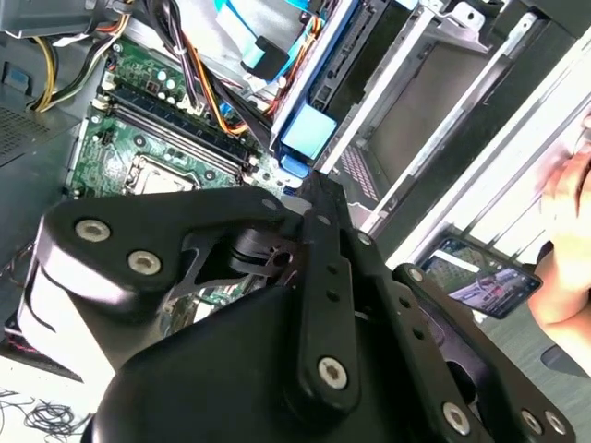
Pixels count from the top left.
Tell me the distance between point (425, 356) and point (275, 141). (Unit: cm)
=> They're about 17.2cm apart.
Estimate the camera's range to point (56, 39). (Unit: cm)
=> 24.4cm or so.
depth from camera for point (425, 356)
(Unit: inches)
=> It's 3.1in away.
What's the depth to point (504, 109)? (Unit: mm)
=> Maybe 188mm.
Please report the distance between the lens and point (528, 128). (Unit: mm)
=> About 371mm from the camera.
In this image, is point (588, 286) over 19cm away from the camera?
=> yes
